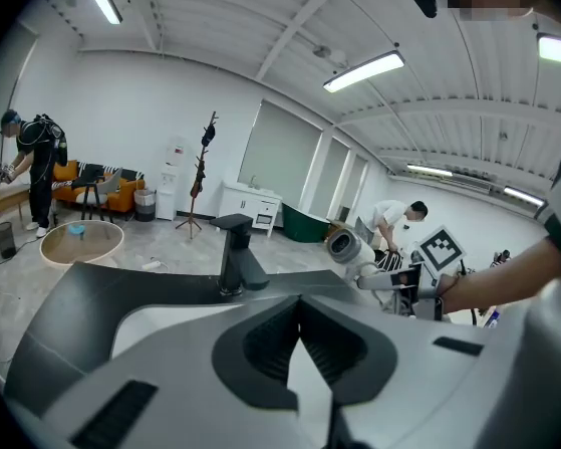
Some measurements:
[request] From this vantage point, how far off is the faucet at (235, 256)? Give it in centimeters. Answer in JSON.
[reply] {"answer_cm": 26.8}
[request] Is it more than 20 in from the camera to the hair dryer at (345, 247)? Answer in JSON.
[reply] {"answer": false}
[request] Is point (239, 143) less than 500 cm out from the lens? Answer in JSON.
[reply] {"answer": true}
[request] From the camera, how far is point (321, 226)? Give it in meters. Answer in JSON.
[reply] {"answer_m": 3.012}
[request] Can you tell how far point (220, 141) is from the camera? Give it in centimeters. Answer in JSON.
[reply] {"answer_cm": 234.2}
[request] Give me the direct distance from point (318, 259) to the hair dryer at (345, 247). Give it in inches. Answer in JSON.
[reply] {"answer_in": 90.9}
